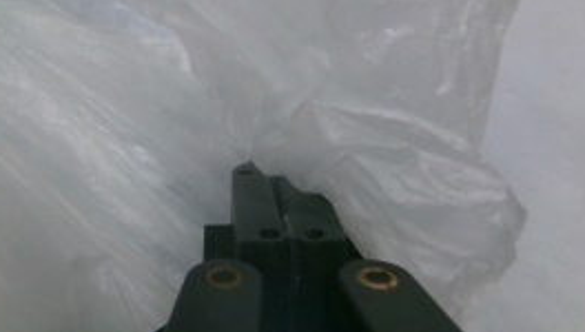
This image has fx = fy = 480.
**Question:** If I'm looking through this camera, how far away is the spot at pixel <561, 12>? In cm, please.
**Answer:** about 16.8 cm

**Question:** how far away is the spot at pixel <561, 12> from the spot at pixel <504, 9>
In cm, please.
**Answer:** about 2.3 cm

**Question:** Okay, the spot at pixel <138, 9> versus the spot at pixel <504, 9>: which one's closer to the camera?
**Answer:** the spot at pixel <138, 9>

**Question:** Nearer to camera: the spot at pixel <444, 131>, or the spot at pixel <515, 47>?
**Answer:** the spot at pixel <444, 131>

